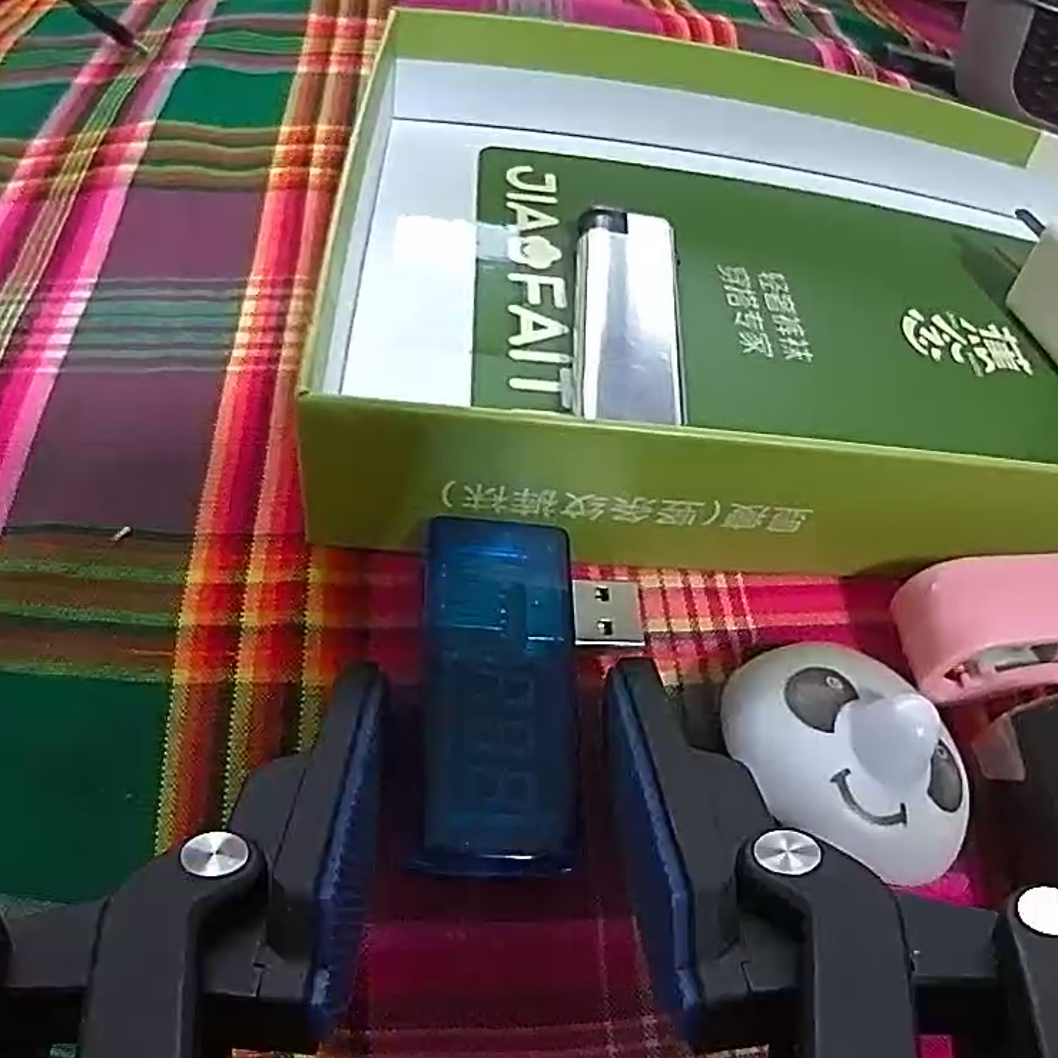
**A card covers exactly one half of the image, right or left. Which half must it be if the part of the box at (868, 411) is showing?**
left

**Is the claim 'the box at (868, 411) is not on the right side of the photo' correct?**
no

